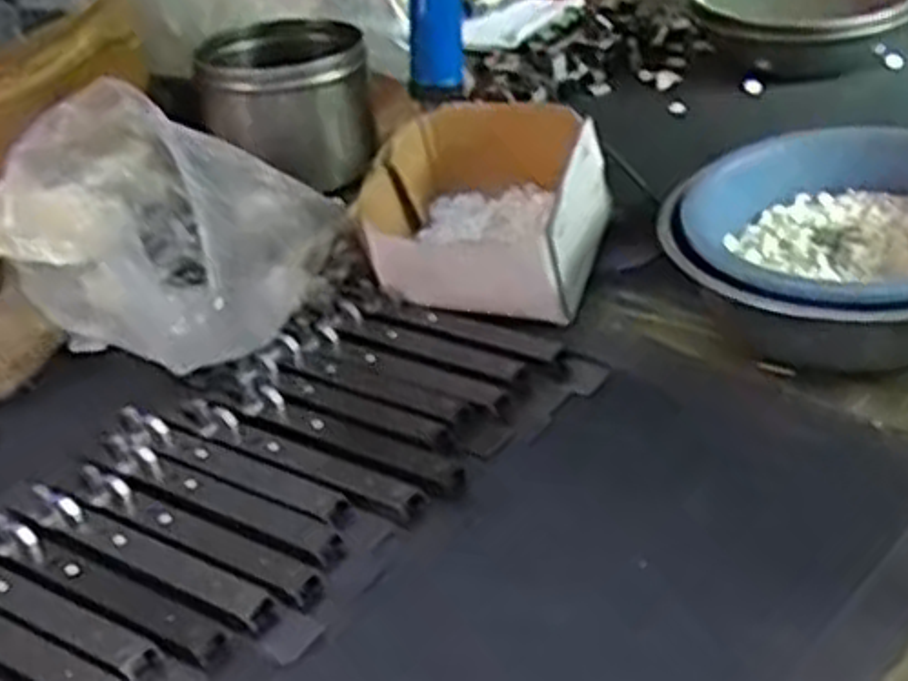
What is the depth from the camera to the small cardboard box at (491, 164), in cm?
79.0
